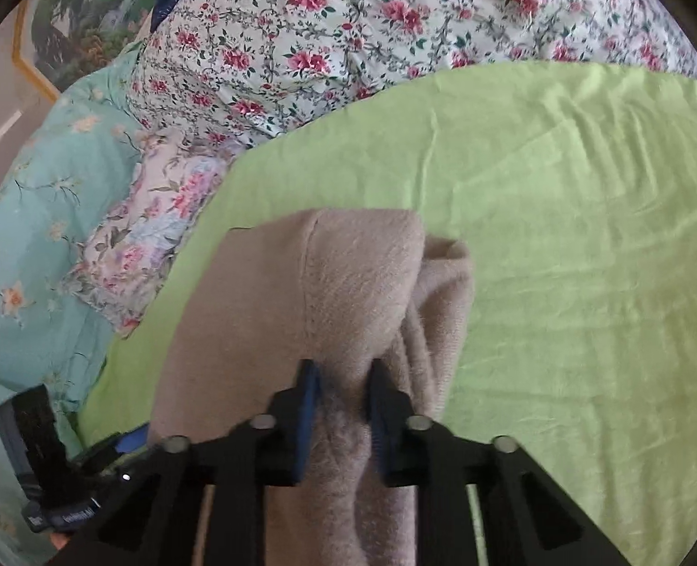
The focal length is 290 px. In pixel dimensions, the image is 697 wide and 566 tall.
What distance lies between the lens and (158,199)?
45.3 cm

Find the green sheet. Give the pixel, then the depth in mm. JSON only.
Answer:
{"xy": [576, 267], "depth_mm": 137}

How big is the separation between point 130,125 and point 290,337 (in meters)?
0.69

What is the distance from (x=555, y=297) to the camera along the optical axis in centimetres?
13.8

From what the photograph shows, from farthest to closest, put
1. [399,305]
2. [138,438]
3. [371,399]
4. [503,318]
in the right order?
[138,438] > [503,318] > [399,305] > [371,399]

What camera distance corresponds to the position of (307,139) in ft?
1.21

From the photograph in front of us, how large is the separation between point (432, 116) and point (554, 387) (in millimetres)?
264

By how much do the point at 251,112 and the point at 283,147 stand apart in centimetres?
10.3

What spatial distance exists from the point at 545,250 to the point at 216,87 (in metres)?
0.49

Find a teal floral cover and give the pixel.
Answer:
(23,220)

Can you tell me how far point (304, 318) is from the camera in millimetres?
139

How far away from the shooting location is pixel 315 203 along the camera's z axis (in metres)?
0.29

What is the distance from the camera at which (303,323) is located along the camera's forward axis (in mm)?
137

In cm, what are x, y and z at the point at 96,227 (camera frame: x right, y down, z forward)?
(-53.2, -12.6, 42.8)

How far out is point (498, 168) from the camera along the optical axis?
7.56 inches

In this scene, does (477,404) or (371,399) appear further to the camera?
(477,404)

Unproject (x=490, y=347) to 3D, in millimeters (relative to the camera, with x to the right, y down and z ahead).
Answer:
(81, 36, 146)

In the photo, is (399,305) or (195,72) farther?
(195,72)

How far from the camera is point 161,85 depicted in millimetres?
370
